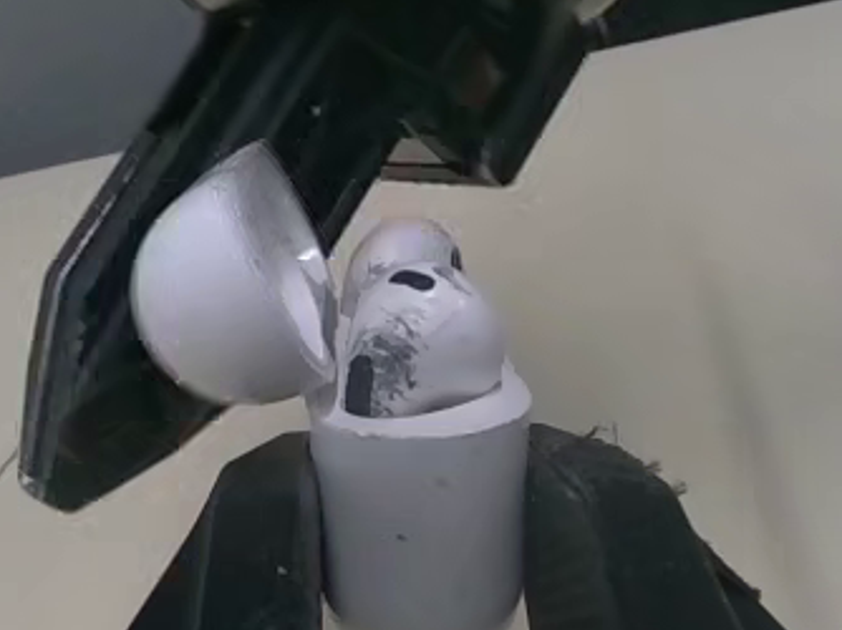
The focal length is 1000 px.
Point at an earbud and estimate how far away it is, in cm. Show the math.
Pixel: (427, 349)
Edges: (349, 341), (502, 341)
Size in pixels = 502 - 349 = 153 px
True size ≈ 1.3 cm
Distance = focal length × true size / size in pixels = 1000 × 1.3 / 153 = 8.5 cm
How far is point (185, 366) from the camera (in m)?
0.09
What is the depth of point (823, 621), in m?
0.20
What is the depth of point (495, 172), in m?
0.14
